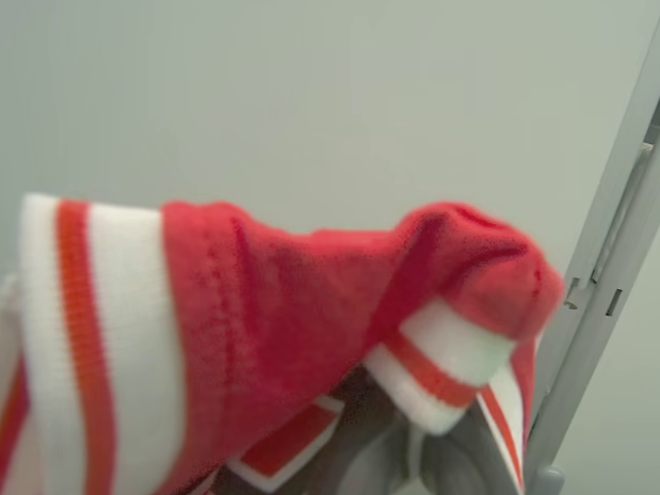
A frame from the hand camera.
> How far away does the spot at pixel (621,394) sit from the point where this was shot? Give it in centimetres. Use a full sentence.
Seen from the camera, the spot at pixel (621,394) lies at a depth of 60.9 cm.
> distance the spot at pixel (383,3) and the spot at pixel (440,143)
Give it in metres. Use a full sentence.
In the real scene, the spot at pixel (383,3) and the spot at pixel (440,143) are separated by 0.143 m, point to point.
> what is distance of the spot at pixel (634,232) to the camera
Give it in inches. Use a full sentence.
The distance between the lens and the spot at pixel (634,232) is 22.0 in.
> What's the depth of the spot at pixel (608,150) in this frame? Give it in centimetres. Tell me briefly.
The depth of the spot at pixel (608,150) is 53.7 cm.
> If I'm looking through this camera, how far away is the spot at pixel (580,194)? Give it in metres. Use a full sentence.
In camera coordinates, the spot at pixel (580,194) has a depth of 0.552 m.
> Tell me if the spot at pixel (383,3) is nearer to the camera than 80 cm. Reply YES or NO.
YES
